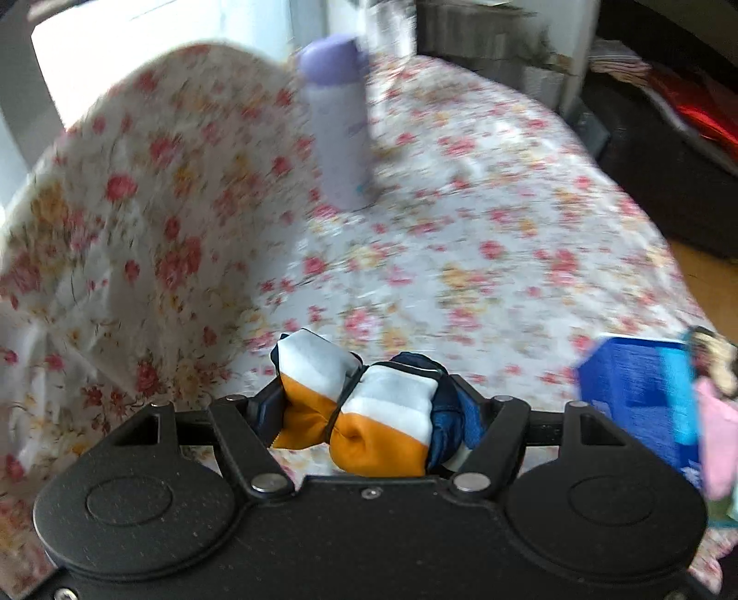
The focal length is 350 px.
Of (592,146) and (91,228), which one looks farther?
(592,146)

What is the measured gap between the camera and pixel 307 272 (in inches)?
12.55

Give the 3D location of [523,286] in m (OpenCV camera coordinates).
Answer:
(0.141, -0.013, 0.298)

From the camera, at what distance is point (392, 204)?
369 mm

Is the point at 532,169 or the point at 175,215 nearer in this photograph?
the point at 175,215

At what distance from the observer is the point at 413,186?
0.38 metres

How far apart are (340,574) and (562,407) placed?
250 mm

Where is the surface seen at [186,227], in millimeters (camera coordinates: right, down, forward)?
(-143, -57, 234)

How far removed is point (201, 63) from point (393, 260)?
0.29m

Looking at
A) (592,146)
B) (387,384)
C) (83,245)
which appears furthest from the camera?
(592,146)

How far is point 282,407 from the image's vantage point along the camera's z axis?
0.12 metres

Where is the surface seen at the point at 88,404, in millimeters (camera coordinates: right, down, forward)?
(-166, 60, 144)

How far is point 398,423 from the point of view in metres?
0.11

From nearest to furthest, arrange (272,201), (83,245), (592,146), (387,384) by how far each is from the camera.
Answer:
(387,384)
(83,245)
(272,201)
(592,146)

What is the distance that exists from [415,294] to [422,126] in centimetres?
28.4

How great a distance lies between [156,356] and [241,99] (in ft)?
0.89

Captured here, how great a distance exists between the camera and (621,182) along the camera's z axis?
0.78m

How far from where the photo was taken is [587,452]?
0.06 metres

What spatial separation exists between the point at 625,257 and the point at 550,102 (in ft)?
2.66

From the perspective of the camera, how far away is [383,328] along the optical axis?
28.0 centimetres

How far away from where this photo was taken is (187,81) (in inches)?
9.48

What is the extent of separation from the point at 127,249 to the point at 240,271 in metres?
0.12
